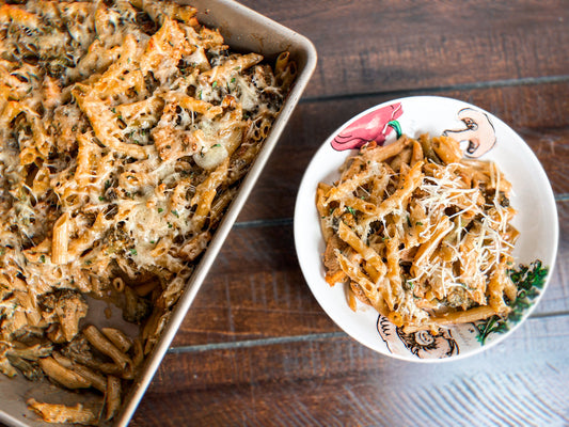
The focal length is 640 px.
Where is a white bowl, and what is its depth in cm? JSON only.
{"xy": [487, 149], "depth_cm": 52.0}
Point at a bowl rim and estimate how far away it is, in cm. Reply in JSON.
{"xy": [550, 215], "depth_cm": 50.6}
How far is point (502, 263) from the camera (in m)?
0.497
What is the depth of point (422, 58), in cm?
57.2
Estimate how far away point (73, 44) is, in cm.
48.1
